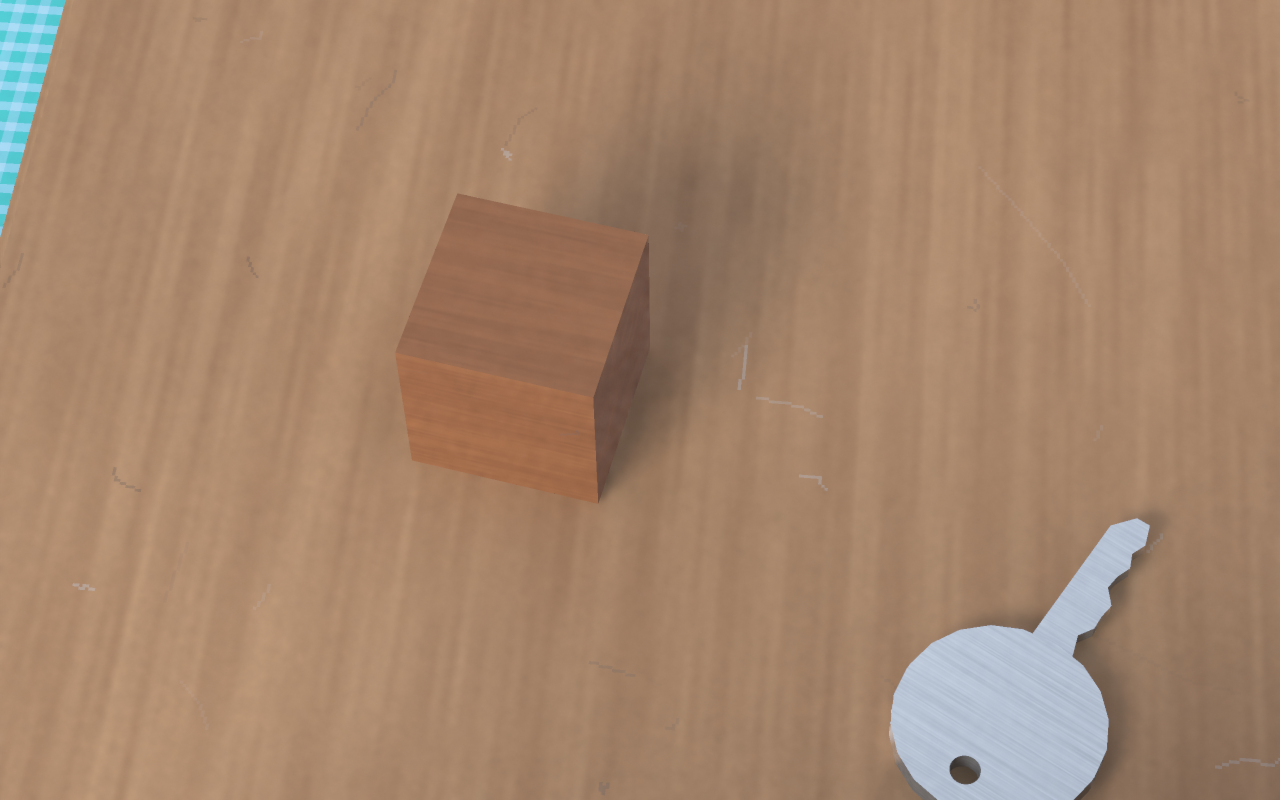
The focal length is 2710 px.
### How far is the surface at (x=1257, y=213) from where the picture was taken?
approx. 393 mm

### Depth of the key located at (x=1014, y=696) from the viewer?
approx. 348 mm

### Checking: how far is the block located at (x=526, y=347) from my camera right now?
approx. 350 mm

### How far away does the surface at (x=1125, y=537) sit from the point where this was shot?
approx. 361 mm

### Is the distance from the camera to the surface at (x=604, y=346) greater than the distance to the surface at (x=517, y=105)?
no

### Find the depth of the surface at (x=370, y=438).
approx. 374 mm

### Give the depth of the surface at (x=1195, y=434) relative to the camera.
approx. 373 mm

